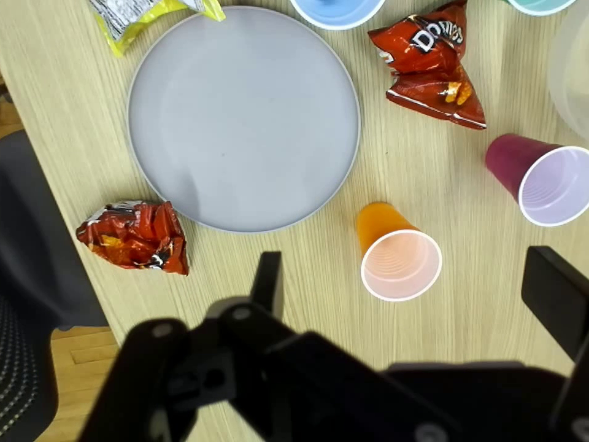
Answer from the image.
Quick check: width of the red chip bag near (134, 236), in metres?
It measures about 0.080 metres.

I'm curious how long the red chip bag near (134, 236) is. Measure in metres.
It's 0.122 metres long.

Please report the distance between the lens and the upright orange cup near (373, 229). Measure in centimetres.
Looks like 52.2 centimetres.

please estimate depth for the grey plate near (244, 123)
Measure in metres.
Approximately 0.529 metres.

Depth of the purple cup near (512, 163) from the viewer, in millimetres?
It's about 510 millimetres away.

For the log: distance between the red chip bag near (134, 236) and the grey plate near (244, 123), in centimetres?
Estimated: 18.2 centimetres.

